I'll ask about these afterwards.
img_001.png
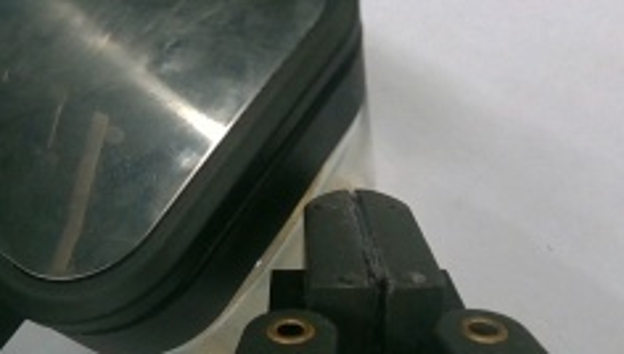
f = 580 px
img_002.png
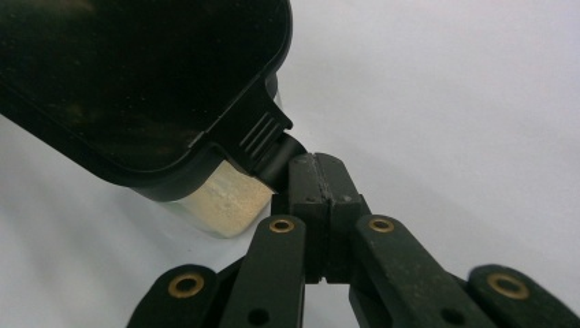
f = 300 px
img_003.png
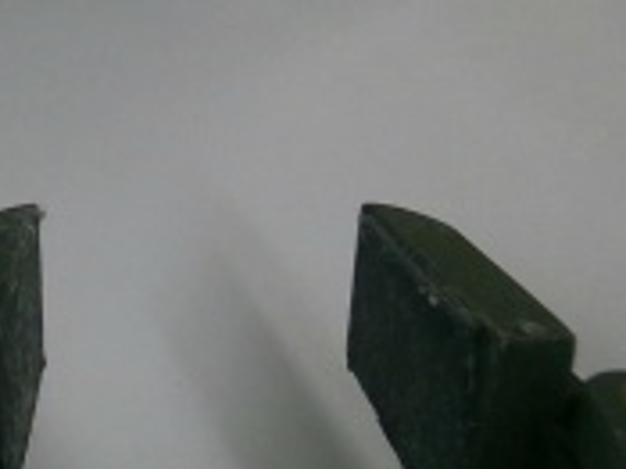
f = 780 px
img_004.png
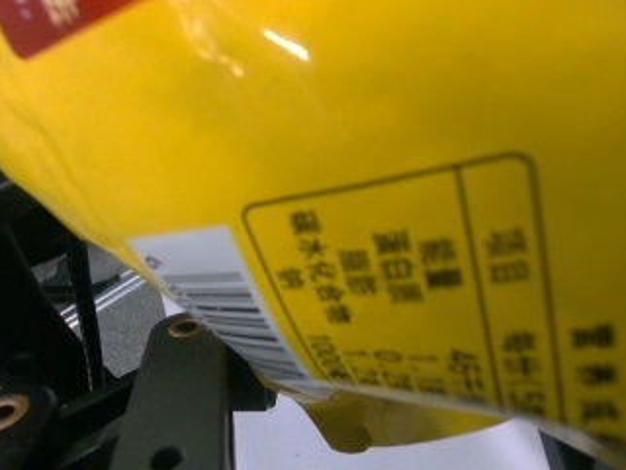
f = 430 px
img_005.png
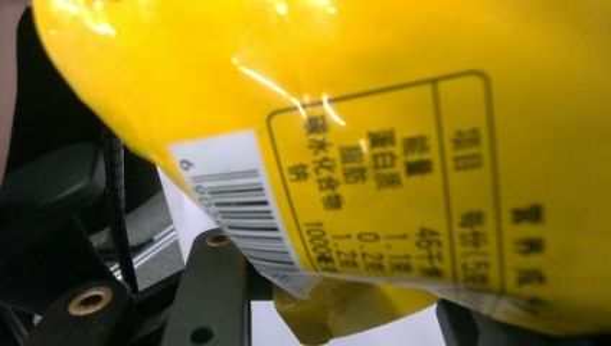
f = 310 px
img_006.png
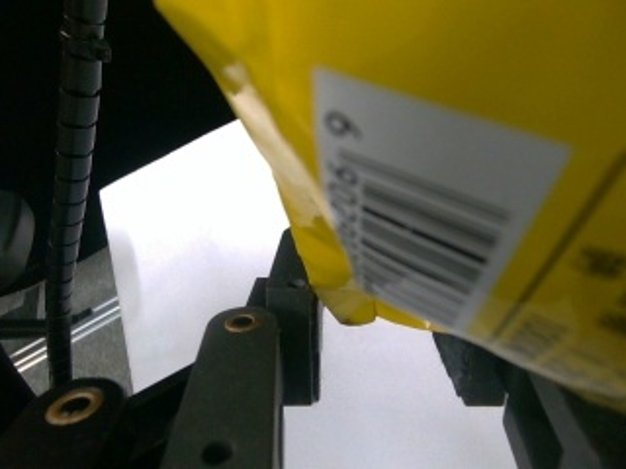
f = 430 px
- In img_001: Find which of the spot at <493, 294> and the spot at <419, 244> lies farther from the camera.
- the spot at <493, 294>
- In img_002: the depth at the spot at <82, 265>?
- 6.9 in
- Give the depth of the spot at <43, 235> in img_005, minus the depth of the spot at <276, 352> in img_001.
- 6.9 in
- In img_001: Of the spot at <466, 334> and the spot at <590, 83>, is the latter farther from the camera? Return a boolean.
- true
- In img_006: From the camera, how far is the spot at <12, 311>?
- 54.1 in
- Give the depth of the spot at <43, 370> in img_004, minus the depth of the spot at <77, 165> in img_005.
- 3.5 in
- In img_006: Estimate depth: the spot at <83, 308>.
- 50.7 in
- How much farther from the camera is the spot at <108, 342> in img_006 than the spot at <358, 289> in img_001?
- 43.8 in
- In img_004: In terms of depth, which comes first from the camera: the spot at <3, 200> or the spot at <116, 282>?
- the spot at <3, 200>
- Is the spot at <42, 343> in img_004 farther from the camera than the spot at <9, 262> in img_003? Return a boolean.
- true
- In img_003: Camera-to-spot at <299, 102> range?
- 6.8 in
